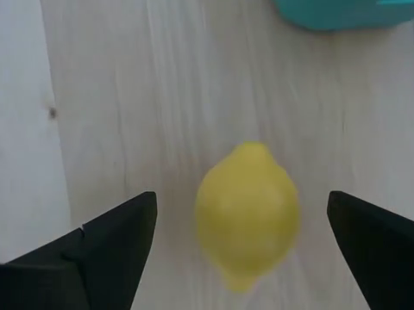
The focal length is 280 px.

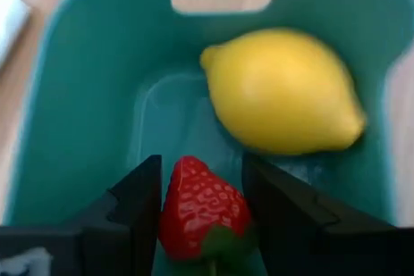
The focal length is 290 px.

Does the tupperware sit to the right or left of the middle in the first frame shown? right
